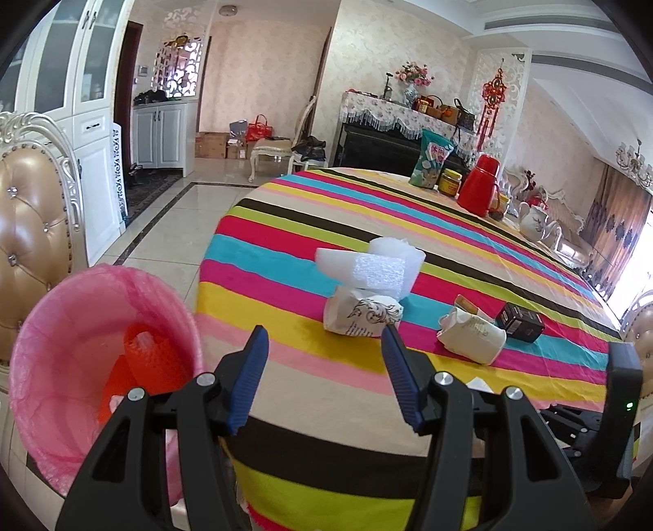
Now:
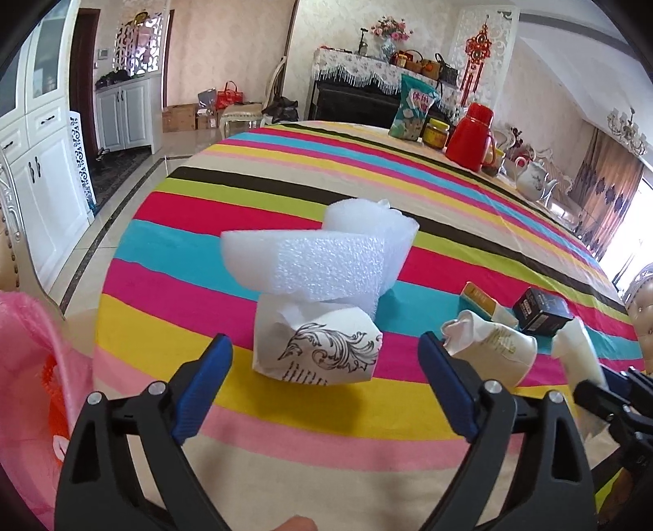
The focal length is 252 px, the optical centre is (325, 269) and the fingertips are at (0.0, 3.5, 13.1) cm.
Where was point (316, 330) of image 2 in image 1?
[369, 301]
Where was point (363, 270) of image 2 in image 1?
[393, 276]
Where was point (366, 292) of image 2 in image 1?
[393, 288]
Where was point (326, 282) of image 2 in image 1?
[375, 279]
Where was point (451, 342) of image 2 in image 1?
[444, 326]
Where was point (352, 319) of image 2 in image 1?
[387, 299]
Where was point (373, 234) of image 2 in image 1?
[399, 257]
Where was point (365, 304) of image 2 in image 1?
[393, 295]
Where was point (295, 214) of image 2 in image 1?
[342, 246]
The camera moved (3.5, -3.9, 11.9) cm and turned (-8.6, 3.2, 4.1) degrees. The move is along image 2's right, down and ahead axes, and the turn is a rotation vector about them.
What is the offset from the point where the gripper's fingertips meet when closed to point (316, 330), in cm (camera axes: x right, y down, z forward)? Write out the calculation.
In image 1: (369, 301)
Lens distortion: small
Corrected for the turn = (369, 301) rotated by (8.6, -3.2, -4.1) degrees = (355, 260)
Disparity in y = 260 - 330 = -70 px
Pixels from centre = 260 - 269 = -9 px
Depth = (focal length * move down - pixels from centre * move ahead) / disparity = (252 * (-3.9) - (-9) * 11.9) / (-70) = (-982.8 - (-107.1)) / (-70) = -875.7 / (-70) = 12.5 cm
Right of the camera = (x - centre x) * depth / focal length = (316 - 325) * 12.5 / 252 = -0.4 cm
Down from the camera = (y - centre y) * depth / focal length = (330 - 269) * 12.5 / 252 = 3.0 cm
Offset = (right, down, depth) - fingertips = (-0.4, 3.0, 12.5) - (0.0, 3.5, 13.1) = (-0.4, -0.5, -0.6) cm
Would closing now pinch that exact spot? yes
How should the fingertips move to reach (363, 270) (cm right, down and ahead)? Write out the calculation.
In image 1: (393, 276)
Lens distortion: small
Corrected for the turn = (393, 276) rotated by (8.6, -3.2, -4.1) degrees = (378, 234)
Disparity in y = 234 - 270 = -36 px
Pixels from centre = 234 - 269 = -35 px
Depth = (focal length * move down - pixels from centre * move ahead) / disparity = (252 * (-3.9) - (-35) * 11.9) / (-36) = (-982.8 - (-416.5)) / (-36) = -566.3 / (-36) = 15.7 cm
Right of the camera = (x - centre x) * depth / focal length = (363 - 325) * 15.7 / 252 = 2.4 cm
Down from the camera = (y - centre y) * depth / focal length = (270 - 269) * 15.7 / 252 = 0.1 cm
Offset = (right, down, depth) - fingertips = (2.4, 0.1, 15.7) - (0.0, 3.5, 13.1) = (2.4, -3.4, 2.6) cm
Would closing now pinch that exact spot? no
